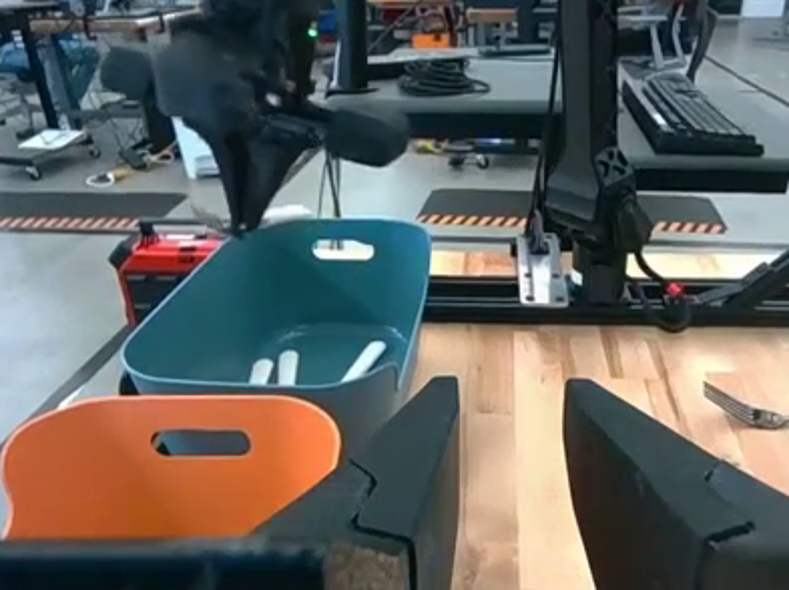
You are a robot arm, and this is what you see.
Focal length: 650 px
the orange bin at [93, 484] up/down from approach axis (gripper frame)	down by 18.2 centimeters
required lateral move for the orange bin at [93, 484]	left
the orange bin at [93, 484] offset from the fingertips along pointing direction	22.1 centimeters
